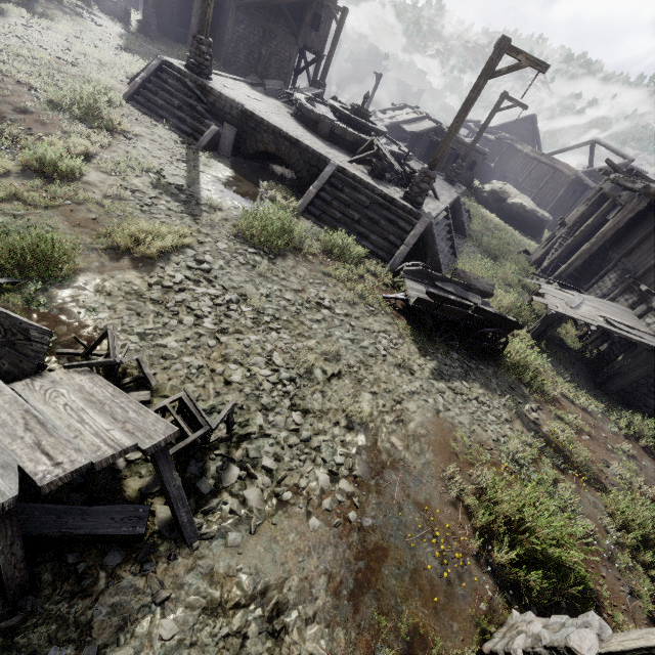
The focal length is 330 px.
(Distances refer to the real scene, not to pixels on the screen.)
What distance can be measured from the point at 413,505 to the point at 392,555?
2.70 feet

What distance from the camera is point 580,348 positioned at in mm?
11750

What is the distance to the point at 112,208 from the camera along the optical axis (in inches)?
277

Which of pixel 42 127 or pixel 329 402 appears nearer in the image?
pixel 329 402

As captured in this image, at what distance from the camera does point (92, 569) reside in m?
2.99

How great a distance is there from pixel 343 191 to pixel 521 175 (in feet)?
109

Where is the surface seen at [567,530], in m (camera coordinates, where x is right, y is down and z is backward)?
(3.47, 2.94, -4.73)

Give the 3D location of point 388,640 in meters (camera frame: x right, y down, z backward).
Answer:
(0.65, 3.33, -3.49)

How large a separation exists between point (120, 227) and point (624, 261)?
62.1 ft

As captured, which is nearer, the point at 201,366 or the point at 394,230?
the point at 201,366

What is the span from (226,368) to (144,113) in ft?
39.3

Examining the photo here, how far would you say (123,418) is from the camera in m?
3.36

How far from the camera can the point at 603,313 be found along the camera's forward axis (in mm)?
10656

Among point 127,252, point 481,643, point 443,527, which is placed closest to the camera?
point 481,643

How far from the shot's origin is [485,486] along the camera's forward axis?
5.31 m

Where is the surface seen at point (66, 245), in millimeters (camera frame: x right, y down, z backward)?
(-4429, -1395, -5547)

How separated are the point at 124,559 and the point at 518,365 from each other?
9.68m

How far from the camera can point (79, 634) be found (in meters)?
2.69

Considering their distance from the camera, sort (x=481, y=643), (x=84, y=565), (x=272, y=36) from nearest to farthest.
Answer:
(x=84, y=565), (x=481, y=643), (x=272, y=36)

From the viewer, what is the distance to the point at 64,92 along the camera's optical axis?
33.2 feet

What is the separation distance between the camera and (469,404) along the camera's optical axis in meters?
7.06

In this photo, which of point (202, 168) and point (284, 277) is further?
point (202, 168)

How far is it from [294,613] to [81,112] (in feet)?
42.4
